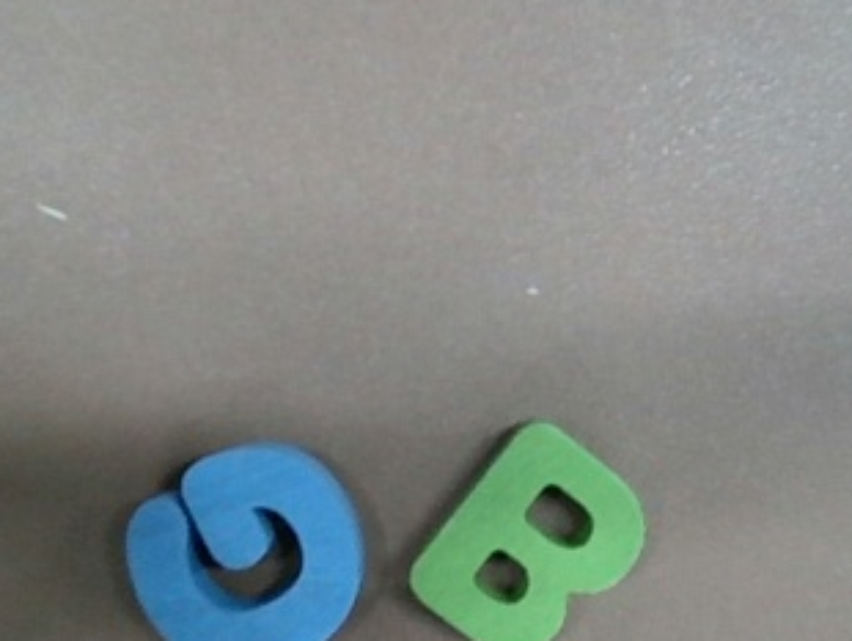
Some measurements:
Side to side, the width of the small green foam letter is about 31mm.
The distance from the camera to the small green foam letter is 157mm.
